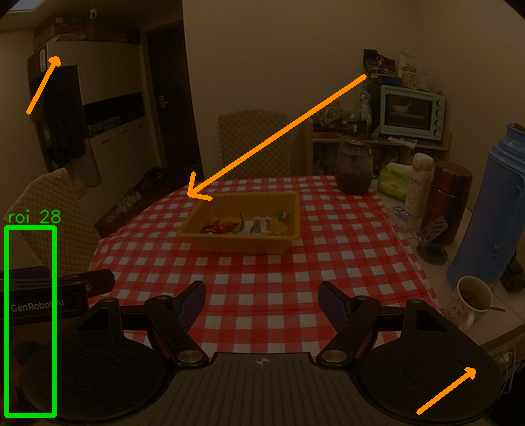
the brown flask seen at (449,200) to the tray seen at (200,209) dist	64.5 cm
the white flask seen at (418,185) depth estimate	58.7 cm
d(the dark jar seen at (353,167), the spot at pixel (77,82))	252.6 cm
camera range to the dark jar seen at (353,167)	72.2 cm
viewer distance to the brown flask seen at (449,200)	46.7 cm
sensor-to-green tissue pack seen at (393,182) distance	73.3 cm
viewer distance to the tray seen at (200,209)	64.4 cm
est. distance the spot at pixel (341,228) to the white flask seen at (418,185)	26.4 cm
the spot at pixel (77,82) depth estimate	154.3 cm
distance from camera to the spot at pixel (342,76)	133.1 cm
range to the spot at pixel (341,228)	61.7 cm
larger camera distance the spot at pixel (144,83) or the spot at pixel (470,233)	the spot at pixel (144,83)
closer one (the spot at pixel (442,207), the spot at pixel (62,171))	the spot at pixel (442,207)
